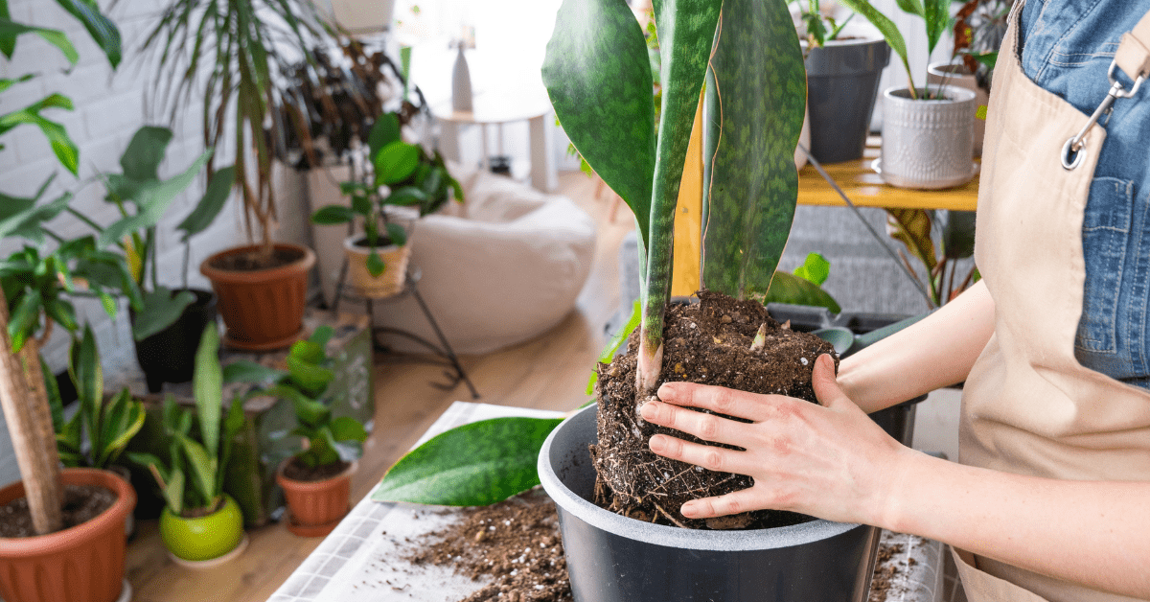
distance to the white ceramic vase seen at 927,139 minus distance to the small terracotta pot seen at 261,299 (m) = -1.0
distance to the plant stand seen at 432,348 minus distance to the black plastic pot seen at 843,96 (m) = 1.7
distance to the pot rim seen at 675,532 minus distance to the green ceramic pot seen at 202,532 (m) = -1.2
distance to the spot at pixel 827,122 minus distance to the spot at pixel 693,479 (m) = 0.6
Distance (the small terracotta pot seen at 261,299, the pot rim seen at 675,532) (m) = 1.7
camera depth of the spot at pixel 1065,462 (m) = 1.1
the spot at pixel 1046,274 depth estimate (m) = 1.1
